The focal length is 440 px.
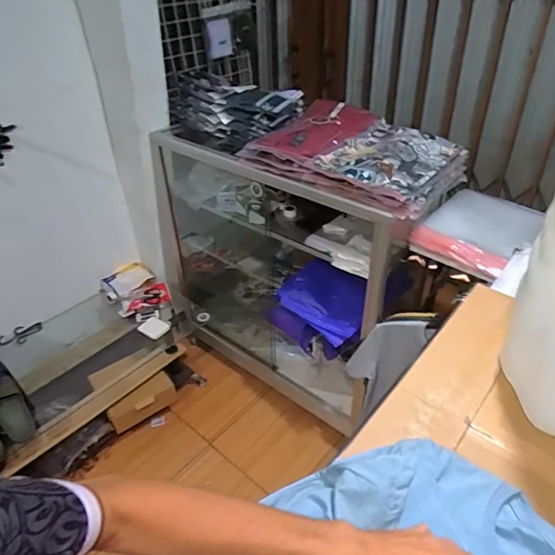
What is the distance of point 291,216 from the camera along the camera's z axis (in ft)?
5.200

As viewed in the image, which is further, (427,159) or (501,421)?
(427,159)

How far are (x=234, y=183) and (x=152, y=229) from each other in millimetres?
499

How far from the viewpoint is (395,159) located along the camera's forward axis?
1.181 metres

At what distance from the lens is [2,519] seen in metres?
0.302

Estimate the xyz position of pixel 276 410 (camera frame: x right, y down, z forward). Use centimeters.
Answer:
(-0.2, 57.0, 189.2)

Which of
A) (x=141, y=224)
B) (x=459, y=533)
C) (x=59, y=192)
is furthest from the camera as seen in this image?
(x=141, y=224)

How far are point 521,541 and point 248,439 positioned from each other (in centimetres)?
143.4

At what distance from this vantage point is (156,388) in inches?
67.71

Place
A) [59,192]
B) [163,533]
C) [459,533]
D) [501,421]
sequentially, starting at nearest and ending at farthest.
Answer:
[163,533]
[459,533]
[501,421]
[59,192]

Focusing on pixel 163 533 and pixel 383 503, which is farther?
pixel 383 503

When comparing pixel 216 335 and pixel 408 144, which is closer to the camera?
pixel 408 144

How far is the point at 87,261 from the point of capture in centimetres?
182.2

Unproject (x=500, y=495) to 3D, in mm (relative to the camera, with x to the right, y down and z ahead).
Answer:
(298, 291, 577)

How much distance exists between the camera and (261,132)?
143.0cm

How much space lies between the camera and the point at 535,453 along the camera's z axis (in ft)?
2.074

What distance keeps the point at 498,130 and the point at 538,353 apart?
5.778ft

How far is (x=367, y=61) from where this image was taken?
247.2cm

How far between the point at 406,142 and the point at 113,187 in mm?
1140

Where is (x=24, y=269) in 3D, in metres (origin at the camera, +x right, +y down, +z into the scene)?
(-0.926, -0.031, 1.663)

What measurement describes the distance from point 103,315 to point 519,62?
2.095 meters

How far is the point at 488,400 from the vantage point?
27.70 inches

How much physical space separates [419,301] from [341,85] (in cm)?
158.1
